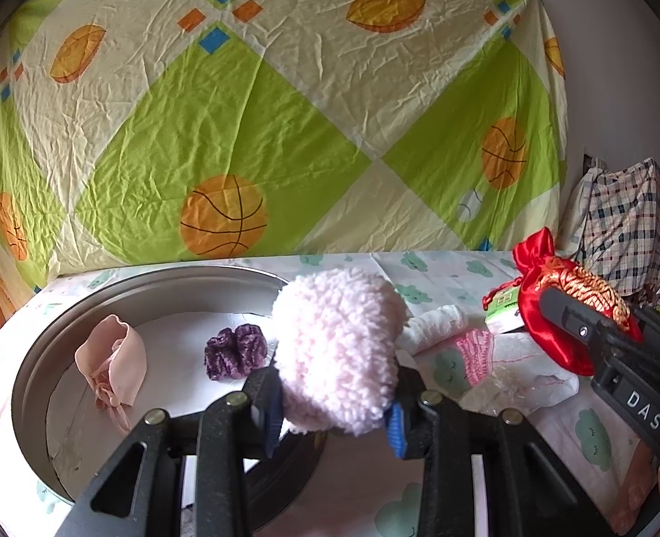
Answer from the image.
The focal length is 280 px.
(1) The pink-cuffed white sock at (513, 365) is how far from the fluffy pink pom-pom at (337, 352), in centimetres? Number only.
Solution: 19.5
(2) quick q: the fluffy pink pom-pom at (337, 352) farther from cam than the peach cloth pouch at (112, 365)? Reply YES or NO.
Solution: NO.
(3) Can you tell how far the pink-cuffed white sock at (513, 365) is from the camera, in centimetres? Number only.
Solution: 18.9
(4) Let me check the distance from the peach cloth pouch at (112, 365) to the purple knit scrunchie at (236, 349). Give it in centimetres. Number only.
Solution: 11.0
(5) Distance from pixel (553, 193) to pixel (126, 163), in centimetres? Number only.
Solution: 85.0
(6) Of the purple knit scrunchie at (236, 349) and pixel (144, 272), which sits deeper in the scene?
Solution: pixel (144, 272)
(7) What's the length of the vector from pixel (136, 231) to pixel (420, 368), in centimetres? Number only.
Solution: 47.1
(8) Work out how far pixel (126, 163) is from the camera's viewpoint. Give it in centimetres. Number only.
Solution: 33.2
